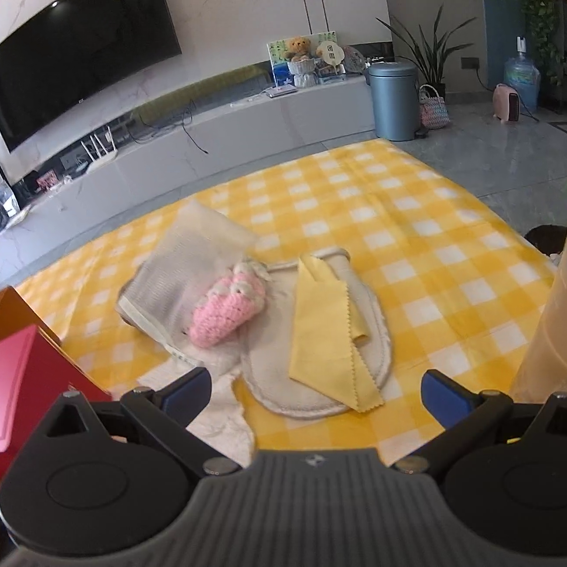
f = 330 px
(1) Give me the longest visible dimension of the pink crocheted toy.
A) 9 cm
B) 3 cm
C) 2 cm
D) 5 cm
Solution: A
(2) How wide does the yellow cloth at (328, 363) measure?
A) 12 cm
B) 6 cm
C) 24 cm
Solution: B
